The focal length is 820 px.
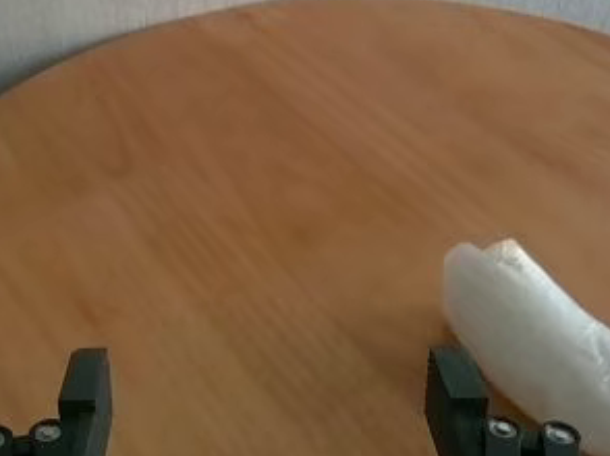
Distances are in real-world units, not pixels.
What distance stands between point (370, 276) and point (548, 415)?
0.333 feet

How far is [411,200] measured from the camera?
0.434 metres

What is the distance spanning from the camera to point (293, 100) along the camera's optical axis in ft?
1.580

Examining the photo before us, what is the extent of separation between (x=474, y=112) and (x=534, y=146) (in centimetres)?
3.9

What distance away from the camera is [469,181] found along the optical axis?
446 mm

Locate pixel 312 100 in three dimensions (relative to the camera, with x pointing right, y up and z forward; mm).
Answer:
(4, 76, 482)

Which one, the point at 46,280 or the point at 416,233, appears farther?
the point at 416,233

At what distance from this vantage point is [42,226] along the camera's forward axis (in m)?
0.408

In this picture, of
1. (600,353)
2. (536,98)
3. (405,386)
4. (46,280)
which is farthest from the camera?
(536,98)

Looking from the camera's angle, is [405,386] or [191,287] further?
[191,287]

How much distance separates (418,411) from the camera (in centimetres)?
35.7

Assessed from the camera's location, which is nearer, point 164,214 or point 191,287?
point 191,287

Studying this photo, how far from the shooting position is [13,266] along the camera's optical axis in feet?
1.284

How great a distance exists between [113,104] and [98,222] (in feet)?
0.305

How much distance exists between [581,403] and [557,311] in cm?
3.5

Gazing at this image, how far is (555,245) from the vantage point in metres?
0.419

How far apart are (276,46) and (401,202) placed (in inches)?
5.79

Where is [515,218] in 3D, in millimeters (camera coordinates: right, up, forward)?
(106, 6, 429)

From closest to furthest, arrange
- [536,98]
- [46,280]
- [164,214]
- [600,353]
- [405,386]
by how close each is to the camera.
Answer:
[600,353] → [405,386] → [46,280] → [164,214] → [536,98]

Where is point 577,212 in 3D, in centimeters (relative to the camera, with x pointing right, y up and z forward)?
(13.9, 0.9, 43.5)

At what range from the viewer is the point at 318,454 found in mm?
341

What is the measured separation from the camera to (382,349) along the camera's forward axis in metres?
0.374

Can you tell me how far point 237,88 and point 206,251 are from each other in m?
0.127
